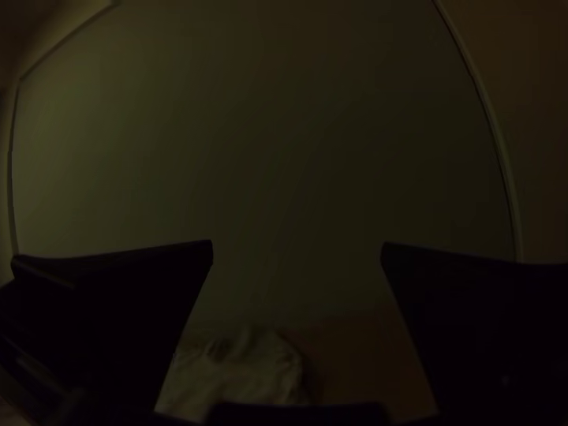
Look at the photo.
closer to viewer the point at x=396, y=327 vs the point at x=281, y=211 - the point at x=396, y=327
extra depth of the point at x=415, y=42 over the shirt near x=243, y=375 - 15.1 cm
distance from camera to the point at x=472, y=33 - 51.7 cm
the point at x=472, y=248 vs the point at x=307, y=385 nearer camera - the point at x=307, y=385
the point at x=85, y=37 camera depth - 69.3 cm
